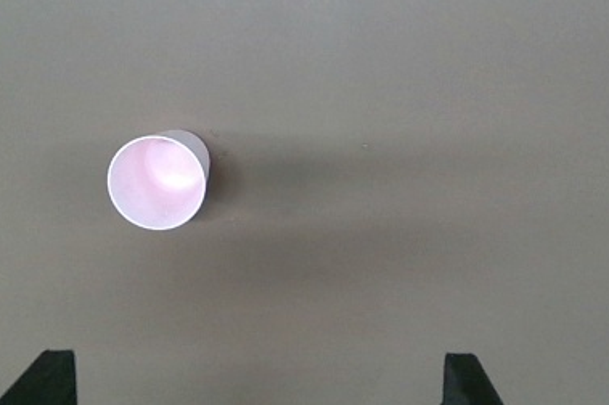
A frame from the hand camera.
How far must the jaws travel forward to reach the level of the pink cup? Tell me briefly. 39.8 cm forward.
How much lateral travel brings the tool tip in line with the pink cup? Tell me briefly. Around 11.9 cm to the left.
